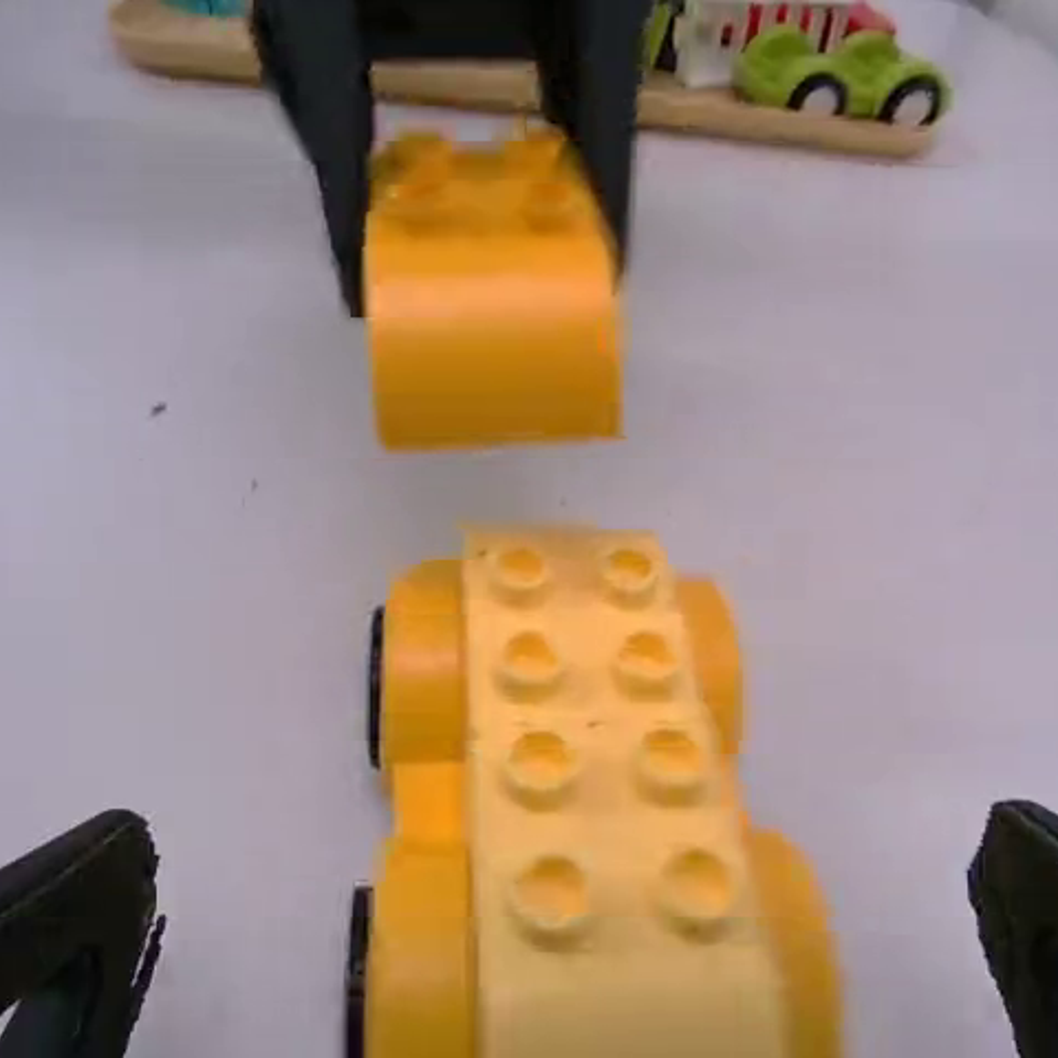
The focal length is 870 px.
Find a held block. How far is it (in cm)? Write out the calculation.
Location: (492, 331)
Edge pixels: (365, 295), (618, 279)
Size in pixels = sqrt((618 - 365)^2 + (295 - 279)^2) = 254 px
Real size ≈ 3.2 cm
Depth = focal length * real size / size in pixels = 870 * 3.2 / 254 = 11.0 cm
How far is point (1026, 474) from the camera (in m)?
0.232
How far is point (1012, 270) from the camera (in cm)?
32.8
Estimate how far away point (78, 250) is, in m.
0.256
